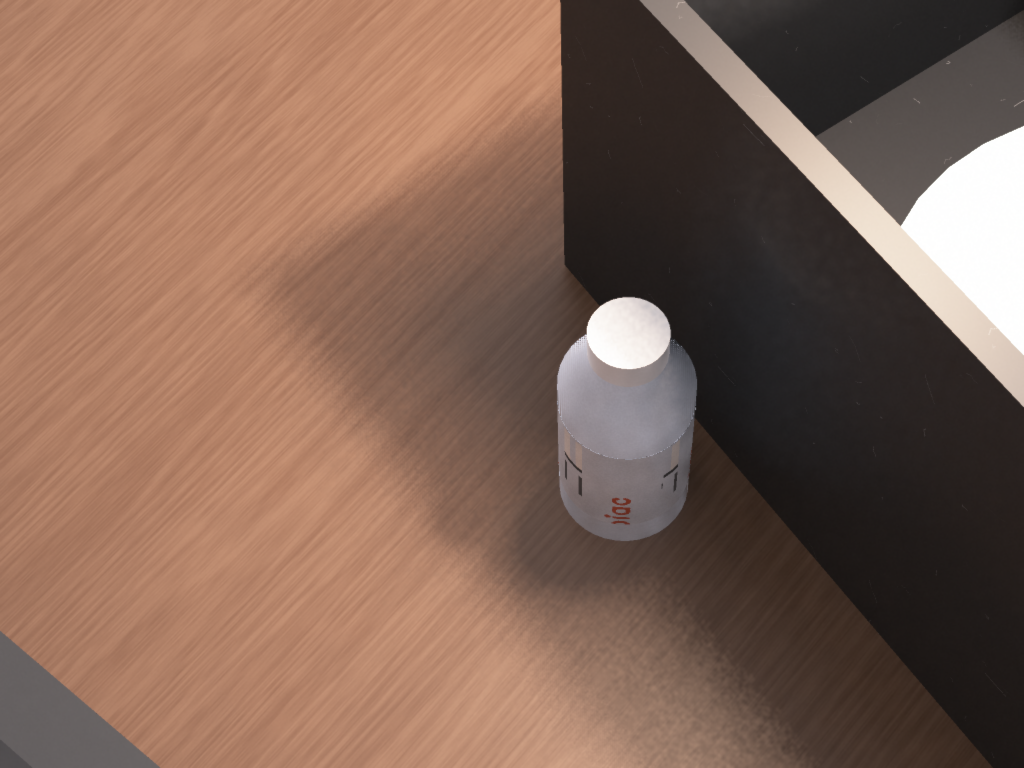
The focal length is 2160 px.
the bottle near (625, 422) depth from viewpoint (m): 0.789
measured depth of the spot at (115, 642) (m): 0.850
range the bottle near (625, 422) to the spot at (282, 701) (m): 0.176
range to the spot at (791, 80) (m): 0.903
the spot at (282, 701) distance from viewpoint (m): 0.835
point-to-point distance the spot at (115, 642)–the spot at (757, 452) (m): 0.263
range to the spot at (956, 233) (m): 0.871
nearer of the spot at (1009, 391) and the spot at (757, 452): spot at (1009, 391)
